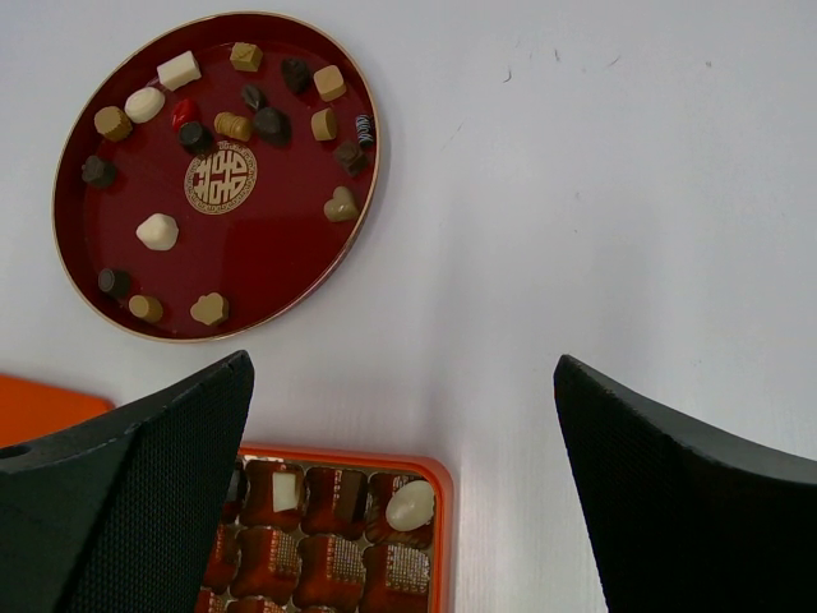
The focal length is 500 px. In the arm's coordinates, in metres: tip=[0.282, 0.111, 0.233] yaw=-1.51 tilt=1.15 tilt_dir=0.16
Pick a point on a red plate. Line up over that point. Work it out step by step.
Red plate: pixel (287, 262)
Where the gripper would land: (472, 409)
Error right in the picture ≈ -0.145 m
Error up in the picture ≈ 0.118 m
Picture right, in the arm's axes = (cos(yaw), sin(yaw)) = (cos(-1.51), sin(-1.51)) = (0.061, -0.998)
Picture up, in the arm's axes = (-sin(yaw), cos(yaw)) = (0.998, 0.061)
Move = error right × picture right + error up × picture up = -0.145 × (0.061, -0.998) + 0.118 × (0.998, 0.061) = (0.109, 0.152) m
New position = tip + move = (0.282, 0.111) + (0.109, 0.152) = (0.391, 0.263) m
Length of the move = √(0.109² + 0.152²) = 0.187 m
Lined up before the move (within 0.02 m)? 0.187 ≥ 0.02, so no
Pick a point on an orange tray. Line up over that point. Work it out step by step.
Orange tray: pixel (443, 512)
Where the gripper would land: (472, 409)
Error right in the picture ≈ -0.014 m
Error up in the picture ≈ -0.062 m
Picture right, in the arm's axes = (cos(yaw), sin(yaw)) = (cos(-1.51), sin(-1.51)) = (0.061, -0.998)
Picture up, in the arm's axes = (-sin(yaw), cos(yaw)) = (0.998, 0.061)
Move = error right × picture right + error up × picture up = -0.014 × (0.061, -0.998) + (-0.062) × (0.998, 0.061) = (-0.063, 0.010) m
New position = tip + move = (0.282, 0.111) + (-0.063, 0.010) = (0.219, 0.121) m
Length of the move = √((-0.063)² + 0.010²) = 0.064 m
Lined up before the move (within 0.02 m)? 0.064 ≥ 0.02, so no
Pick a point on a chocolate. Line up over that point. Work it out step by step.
Chocolate: pixel (157, 230)
Where the gripper would land: (472, 409)
Error right in the picture ≈ -0.257 m
Error up in the picture ≈ 0.148 m
Picture right, in the arm's axes = (cos(yaw), sin(yaw)) = (cos(-1.51), sin(-1.51)) = (0.061, -0.998)
Picture up, in the arm's axes = (-sin(yaw), cos(yaw)) = (0.998, 0.061)
Move = error right × picture right + error up × picture up = -0.257 × (0.061, -0.998) + 0.148 × (0.998, 0.061) = (0.132, 0.266) m
New position = tip + move = (0.282, 0.111) + (0.132, 0.266) = (0.414, 0.377) m
Length of the move = √(0.132² + 0.266²) = 0.297 m
Lined up before the move (within 0.02 m)? 0.297 ≥ 0.02, so no
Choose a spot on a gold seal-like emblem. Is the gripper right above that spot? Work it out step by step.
Gold seal-like emblem: pixel (220, 176)
Where the gripper would land: (472, 409)
Error right in the picture ≈ -0.214 m
Error up in the picture ≈ 0.200 m
Picture right, in the arm's axes = (cos(yaw), sin(yaw)) = (cos(-1.51), sin(-1.51)) = (0.061, -0.998)
Picture up, in the arm's axes = (-sin(yaw), cos(yaw)) = (0.998, 0.061)
Move = error right × picture right + error up × picture up = -0.214 × (0.061, -0.998) + 0.200 × (0.998, 0.061) = (0.187, 0.226) m
New position = tip + move = (0.282, 0.111) + (0.187, 0.226) = (0.469, 0.337) m
Length of the move = √(0.187² + 0.226²) = 0.293 m
Lined up (within 0.02 m)? 0.293 ≥ 0.02, so no
